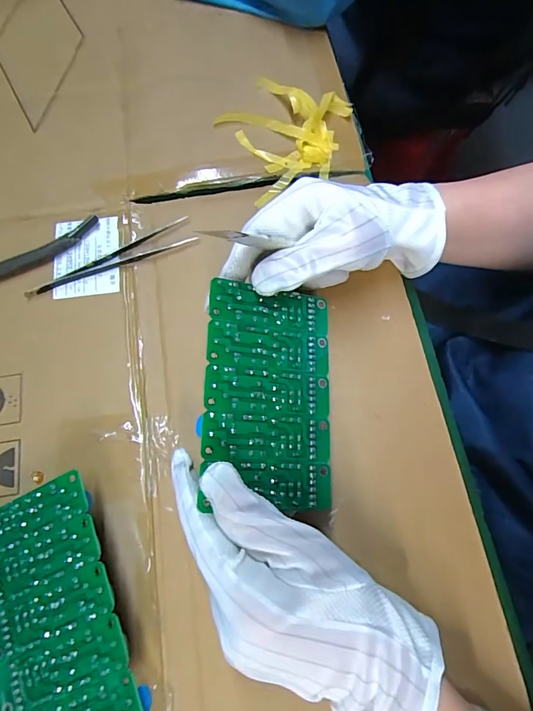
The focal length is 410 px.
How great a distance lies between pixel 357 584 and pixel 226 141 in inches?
13.54

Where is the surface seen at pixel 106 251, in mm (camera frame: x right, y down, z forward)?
(-126, -82, 325)

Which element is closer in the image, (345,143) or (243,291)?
(243,291)

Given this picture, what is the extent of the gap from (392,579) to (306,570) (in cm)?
9.1

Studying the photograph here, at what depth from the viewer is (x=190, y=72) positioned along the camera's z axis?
0.377 metres

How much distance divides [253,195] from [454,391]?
0.784 ft

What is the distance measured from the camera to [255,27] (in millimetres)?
407

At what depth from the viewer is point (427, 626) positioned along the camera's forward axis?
8.03 inches

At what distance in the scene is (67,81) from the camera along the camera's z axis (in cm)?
38.0

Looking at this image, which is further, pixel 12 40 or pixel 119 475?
pixel 12 40

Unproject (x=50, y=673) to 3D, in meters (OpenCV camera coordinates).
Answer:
(-0.111, 0.164, 0.212)

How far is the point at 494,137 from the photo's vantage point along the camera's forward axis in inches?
59.77

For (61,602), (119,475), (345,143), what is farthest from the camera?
(345,143)

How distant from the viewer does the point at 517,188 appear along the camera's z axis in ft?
0.969

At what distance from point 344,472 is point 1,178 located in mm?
365

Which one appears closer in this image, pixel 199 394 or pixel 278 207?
pixel 278 207

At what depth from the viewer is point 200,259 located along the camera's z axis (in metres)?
0.325

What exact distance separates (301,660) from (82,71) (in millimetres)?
487

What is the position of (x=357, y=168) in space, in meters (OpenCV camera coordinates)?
(0.078, -0.162, 0.355)

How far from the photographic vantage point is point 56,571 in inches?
8.85

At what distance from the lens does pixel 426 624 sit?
0.671 ft

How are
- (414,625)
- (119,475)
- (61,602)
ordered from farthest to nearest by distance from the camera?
(119,475) > (61,602) > (414,625)
